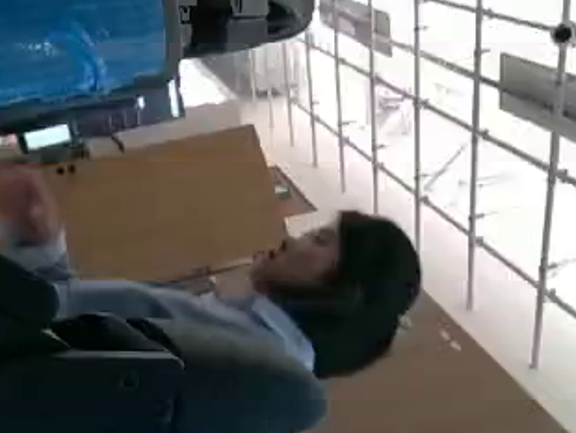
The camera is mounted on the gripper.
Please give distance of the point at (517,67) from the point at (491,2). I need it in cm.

It comes to 35.8 centimetres.

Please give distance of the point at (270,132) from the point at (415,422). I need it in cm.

It comes to 315.8 centimetres.

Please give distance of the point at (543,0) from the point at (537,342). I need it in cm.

It comes to 148.5 centimetres.

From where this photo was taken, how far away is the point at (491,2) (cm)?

I'd estimate 363.0 centimetres.

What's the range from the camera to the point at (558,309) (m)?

3.542 metres.

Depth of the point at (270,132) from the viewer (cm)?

I'd say 562.3 centimetres.

